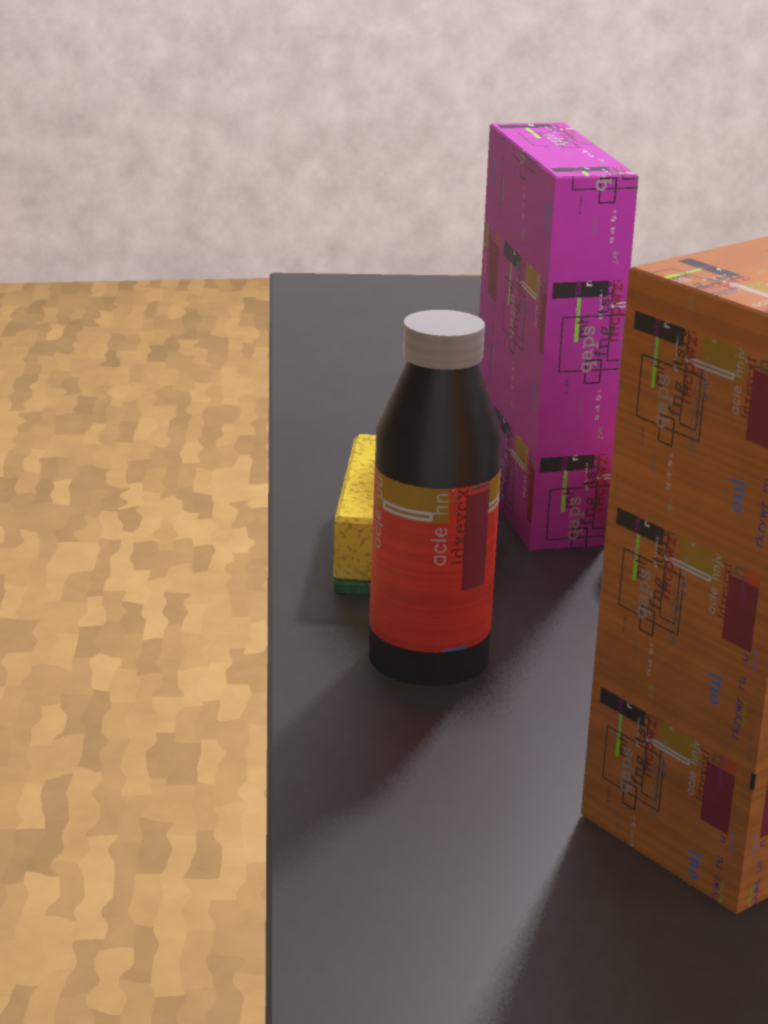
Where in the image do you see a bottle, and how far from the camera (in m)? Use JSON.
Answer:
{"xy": [435, 507], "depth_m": 0.702}

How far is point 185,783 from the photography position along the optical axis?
6.393 ft

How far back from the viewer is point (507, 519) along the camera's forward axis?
0.880 metres

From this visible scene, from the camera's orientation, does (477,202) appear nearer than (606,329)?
No

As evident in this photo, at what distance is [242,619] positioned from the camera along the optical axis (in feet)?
7.498

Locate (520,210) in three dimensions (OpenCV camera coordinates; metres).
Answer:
(0.060, -0.133, 0.828)

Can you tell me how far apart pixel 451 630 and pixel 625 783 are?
0.118 m

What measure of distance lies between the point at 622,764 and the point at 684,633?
6.2cm

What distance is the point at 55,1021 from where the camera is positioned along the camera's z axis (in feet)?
5.261

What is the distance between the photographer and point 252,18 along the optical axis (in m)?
3.348

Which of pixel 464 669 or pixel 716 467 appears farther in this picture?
pixel 464 669

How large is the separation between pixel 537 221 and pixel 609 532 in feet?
0.777

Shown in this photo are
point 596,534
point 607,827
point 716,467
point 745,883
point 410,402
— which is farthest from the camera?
point 596,534

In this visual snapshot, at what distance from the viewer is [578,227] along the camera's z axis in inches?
31.06

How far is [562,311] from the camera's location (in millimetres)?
803

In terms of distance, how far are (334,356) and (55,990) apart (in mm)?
800

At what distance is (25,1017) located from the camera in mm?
1607

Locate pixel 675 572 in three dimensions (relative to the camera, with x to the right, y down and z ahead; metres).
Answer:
(0.091, 0.019, 0.588)
